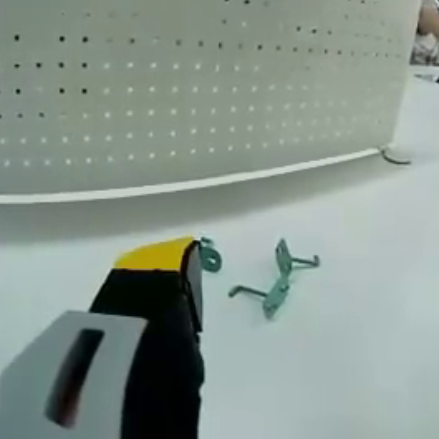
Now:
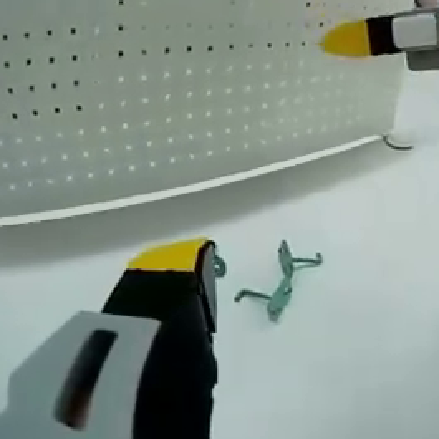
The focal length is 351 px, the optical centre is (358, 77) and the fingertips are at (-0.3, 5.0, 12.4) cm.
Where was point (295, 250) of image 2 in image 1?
[293, 250]
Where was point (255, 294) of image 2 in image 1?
[251, 290]
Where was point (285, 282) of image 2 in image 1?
[282, 280]
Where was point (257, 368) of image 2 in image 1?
[252, 365]
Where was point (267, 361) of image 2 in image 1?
[262, 359]
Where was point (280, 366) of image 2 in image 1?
[275, 364]
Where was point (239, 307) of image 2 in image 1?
[233, 302]
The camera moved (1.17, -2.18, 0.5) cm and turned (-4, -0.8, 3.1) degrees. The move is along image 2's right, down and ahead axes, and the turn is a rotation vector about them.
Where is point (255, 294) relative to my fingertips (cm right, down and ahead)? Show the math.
In image 1: (251, 290)
Lens distortion: too large to triangulate
Depth ≈ 25.3 cm
Right of the camera ≈ -8.9 cm
Down from the camera ≈ 18.8 cm
Offset = (right, down, depth) - fingertips = (-8.9, 18.8, 25.3) - (-0.3, 5.0, 12.4) = (-8.6, 13.8, 12.9) cm
Is that point where the fingertips would close? no
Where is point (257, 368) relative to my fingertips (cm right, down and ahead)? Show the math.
In image 1: (252, 365)
Lens distortion: too large to triangulate
Depth ≈ 18.3 cm
Right of the camera ≈ -7.4 cm
Down from the camera ≈ 21.4 cm
Offset = (right, down, depth) - fingertips = (-7.4, 21.4, 18.3) - (-0.3, 5.0, 12.4) = (-7.1, 16.4, 5.9) cm
Is that point where the fingertips would close? no
